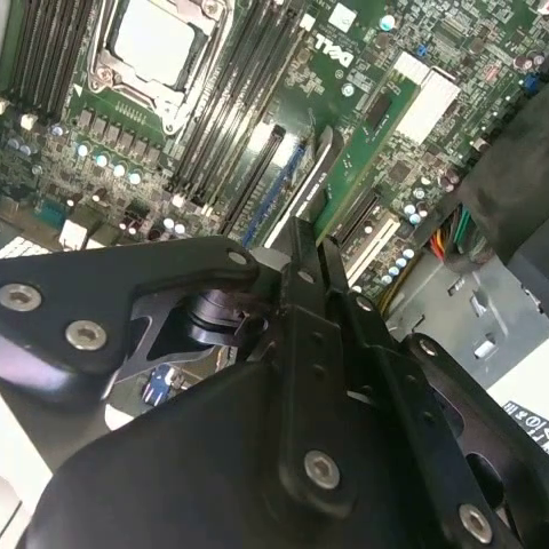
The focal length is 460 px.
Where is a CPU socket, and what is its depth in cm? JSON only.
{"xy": [156, 48], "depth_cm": 28.3}
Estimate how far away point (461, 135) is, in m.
0.301
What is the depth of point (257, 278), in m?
0.126
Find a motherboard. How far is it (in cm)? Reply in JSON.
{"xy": [150, 119], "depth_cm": 31.4}
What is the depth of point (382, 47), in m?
0.276
